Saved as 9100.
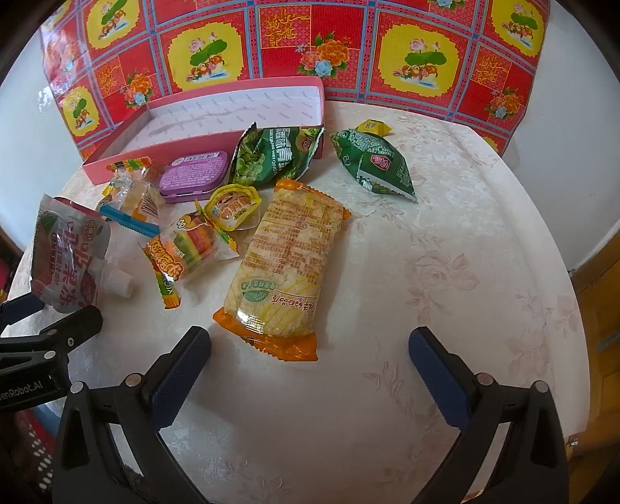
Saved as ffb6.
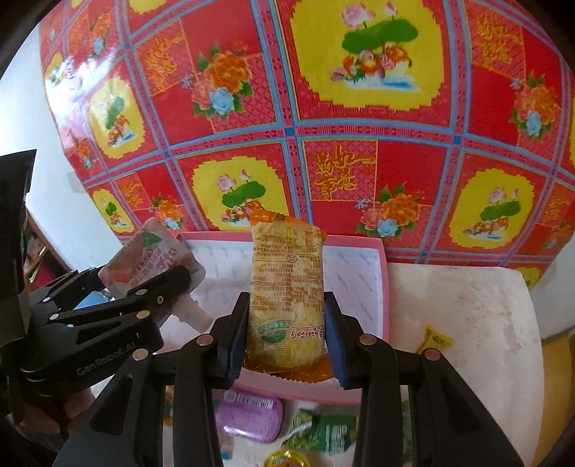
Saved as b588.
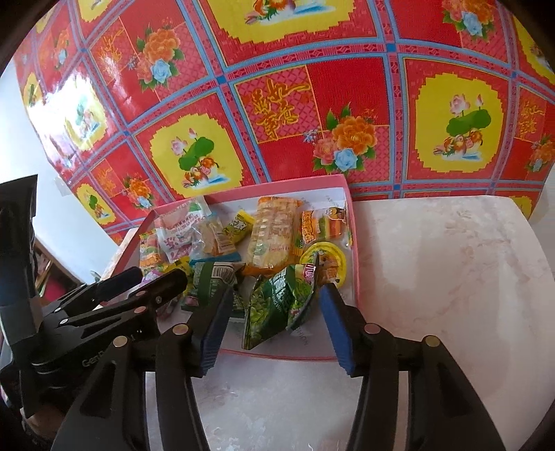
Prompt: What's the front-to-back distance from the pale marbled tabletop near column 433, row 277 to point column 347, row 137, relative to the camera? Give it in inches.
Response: 1.6in.

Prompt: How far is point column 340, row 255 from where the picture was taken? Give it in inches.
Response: 6.2in.

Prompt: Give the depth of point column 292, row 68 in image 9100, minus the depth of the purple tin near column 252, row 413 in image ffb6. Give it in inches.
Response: 4.0in.

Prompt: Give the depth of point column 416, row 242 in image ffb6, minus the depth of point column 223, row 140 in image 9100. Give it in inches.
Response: 2.1in.

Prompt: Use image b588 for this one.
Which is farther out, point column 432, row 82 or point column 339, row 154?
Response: Point column 339, row 154.

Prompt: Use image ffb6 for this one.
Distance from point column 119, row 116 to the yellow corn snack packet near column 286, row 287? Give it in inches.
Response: 10.8in.

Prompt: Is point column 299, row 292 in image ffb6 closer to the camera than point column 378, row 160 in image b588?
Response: Yes.

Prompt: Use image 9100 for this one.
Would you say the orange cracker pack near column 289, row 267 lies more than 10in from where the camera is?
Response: No.

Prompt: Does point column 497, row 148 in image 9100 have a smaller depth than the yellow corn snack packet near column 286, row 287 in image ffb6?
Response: No.

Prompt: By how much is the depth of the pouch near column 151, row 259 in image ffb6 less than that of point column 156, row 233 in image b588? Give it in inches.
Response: 3.2in.

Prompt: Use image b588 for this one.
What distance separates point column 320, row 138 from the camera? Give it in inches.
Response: 7.1in.

